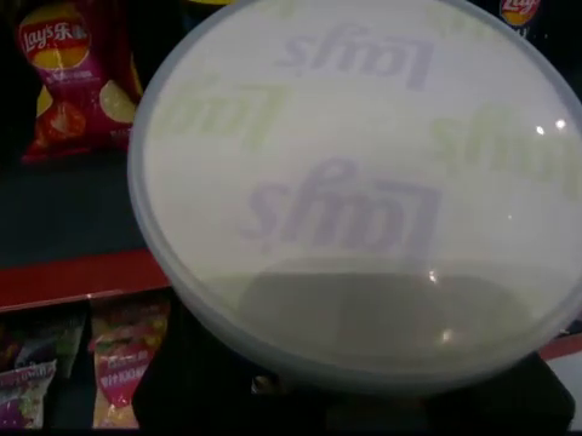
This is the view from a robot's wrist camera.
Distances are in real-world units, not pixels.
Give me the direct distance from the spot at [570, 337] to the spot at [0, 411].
Approximately 1.035 metres.
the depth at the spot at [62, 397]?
Roughly 0.662 metres from the viewpoint.
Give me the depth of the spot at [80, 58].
The spot at [80, 58] sits about 0.443 metres away.
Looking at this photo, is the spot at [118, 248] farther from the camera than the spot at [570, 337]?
No.
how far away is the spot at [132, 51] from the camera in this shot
It's roughly 0.512 metres from the lens.
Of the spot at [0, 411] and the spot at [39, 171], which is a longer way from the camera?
That's the spot at [0, 411].
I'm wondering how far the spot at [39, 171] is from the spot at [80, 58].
That's roughly 0.138 metres.
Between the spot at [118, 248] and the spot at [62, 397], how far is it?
About 0.467 metres.
